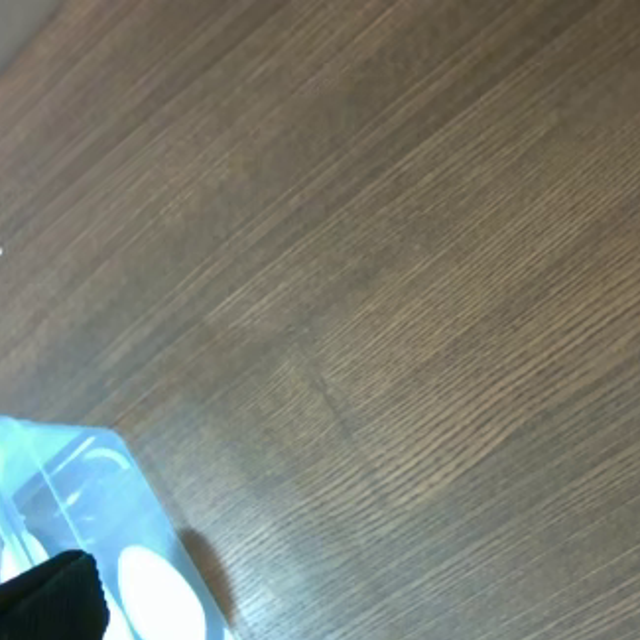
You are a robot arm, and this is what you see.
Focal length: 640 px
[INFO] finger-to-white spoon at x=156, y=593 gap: 10.3 inches
